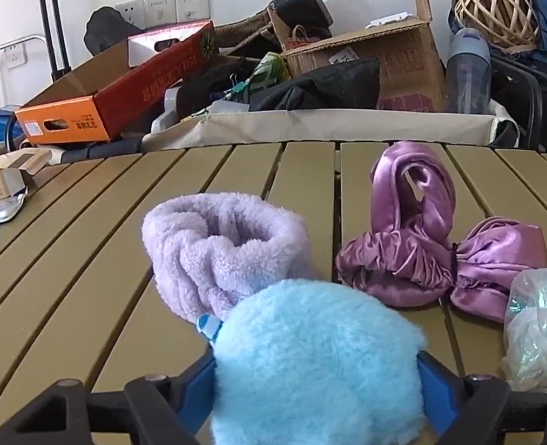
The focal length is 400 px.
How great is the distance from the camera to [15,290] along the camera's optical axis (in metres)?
0.257

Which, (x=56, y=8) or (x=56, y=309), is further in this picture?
(x=56, y=8)

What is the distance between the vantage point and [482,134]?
1.487 ft

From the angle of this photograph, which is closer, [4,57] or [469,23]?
[469,23]

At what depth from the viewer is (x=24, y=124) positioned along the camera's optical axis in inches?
22.82

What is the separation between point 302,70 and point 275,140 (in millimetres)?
187

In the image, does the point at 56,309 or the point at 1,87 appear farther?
the point at 1,87

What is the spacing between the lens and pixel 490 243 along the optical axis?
18.2cm

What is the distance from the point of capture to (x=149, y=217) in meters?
0.203

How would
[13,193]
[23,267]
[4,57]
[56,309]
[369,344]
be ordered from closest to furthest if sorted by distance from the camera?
[369,344]
[56,309]
[23,267]
[13,193]
[4,57]

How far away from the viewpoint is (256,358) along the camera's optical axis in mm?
122

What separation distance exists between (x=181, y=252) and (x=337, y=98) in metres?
0.356

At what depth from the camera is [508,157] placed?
0.383 metres

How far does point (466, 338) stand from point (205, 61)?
673 millimetres

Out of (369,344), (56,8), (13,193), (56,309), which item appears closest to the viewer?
(369,344)

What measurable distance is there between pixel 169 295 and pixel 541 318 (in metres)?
0.171

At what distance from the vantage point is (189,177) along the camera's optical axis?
0.396 meters

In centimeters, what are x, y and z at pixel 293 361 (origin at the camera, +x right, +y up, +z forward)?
(0.6, -4.3, 12.1)

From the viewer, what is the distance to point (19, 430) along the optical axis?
6.8 cm

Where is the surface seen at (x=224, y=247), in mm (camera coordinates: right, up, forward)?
(-21, -10, 173)

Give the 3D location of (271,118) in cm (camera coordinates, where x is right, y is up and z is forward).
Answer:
(-0.4, 12.7, 48.3)

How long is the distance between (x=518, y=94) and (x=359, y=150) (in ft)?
0.790

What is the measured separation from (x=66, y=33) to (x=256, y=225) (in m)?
1.082
